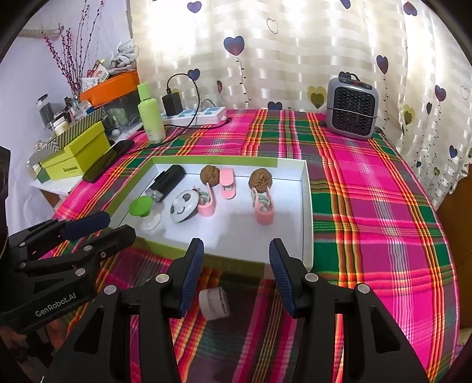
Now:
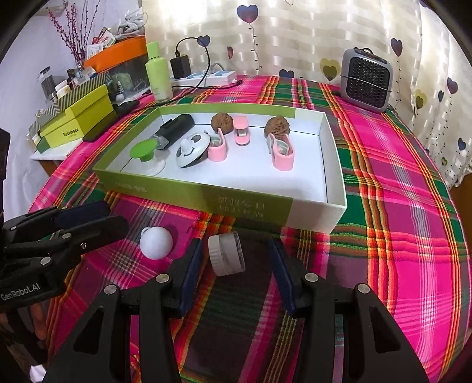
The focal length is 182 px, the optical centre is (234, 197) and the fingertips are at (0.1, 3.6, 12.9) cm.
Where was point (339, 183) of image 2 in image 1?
[310, 241]
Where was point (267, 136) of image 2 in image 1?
[251, 190]
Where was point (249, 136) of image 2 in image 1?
[234, 189]
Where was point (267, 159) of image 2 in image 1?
[251, 212]
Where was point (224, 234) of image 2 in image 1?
[211, 289]
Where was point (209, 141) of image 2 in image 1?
[198, 199]
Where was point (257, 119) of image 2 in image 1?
[242, 169]
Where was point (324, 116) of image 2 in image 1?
[305, 164]
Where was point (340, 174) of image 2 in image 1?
[311, 231]
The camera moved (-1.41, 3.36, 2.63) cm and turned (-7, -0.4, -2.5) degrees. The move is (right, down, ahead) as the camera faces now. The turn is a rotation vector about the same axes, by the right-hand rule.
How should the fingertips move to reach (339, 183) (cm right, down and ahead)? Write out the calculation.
Match in image 1: (310, 241)
Lens distortion: too large to triangulate
Depth by eye ≈ 12.1 cm
Right of the camera ≈ 7.9 cm
Down from the camera ≈ -1.1 cm
From the fingertips = (right, down, depth) − fingertips = (7.9, -1.1, 12.1) − (0.1, 3.6, 12.9) = (7.8, -4.7, -0.8) cm
Between the fingers? no
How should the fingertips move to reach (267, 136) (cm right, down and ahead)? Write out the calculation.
Match in image 1: (251, 190)
Lens distortion: too large to triangulate
Depth by eye ≈ 19.7 cm
Right of the camera ≈ 3.8 cm
Down from the camera ≈ -7.0 cm
From the fingertips = (right, down, depth) − fingertips = (3.8, -7.0, 19.7) − (0.1, 3.6, 12.9) = (3.7, -10.6, 6.8) cm
Between the fingers? no
